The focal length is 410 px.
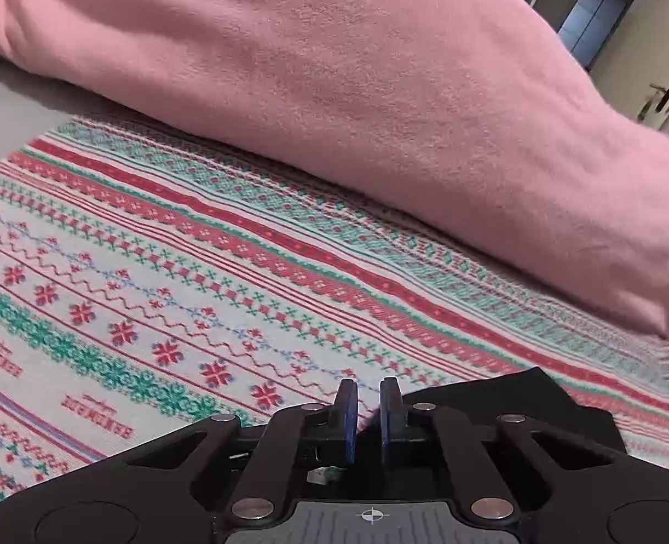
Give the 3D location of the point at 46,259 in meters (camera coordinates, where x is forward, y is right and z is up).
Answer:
(0.203, -0.176, 0.009)

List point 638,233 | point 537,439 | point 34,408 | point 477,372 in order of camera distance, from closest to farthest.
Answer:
1. point 537,439
2. point 34,408
3. point 477,372
4. point 638,233

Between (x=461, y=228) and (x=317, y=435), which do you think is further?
(x=461, y=228)

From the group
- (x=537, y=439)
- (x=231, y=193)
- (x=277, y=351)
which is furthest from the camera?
(x=231, y=193)

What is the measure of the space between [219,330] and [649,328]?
0.499m

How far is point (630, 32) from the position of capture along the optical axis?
185.3cm

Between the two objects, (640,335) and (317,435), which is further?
(640,335)

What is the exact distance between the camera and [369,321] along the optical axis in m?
0.267

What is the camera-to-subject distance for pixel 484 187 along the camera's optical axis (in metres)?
0.338

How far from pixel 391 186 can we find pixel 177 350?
22.8 cm

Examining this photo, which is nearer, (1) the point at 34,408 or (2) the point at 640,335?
(1) the point at 34,408

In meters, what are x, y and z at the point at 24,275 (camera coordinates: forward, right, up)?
(0.189, -0.183, 0.000)

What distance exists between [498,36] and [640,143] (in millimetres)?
262

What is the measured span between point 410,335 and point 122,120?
322 millimetres

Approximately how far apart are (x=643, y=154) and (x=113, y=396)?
58.9 cm

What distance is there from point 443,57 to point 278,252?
0.222m

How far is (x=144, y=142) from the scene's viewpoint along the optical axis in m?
0.319

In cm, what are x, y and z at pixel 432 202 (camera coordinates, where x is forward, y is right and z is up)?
(35.2, 8.6, 6.2)

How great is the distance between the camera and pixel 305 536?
0.055 m

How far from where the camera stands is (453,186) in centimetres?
33.9

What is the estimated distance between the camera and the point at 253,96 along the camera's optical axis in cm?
31.7

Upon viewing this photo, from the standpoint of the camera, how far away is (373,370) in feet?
0.780

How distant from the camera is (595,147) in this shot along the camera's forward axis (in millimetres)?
365
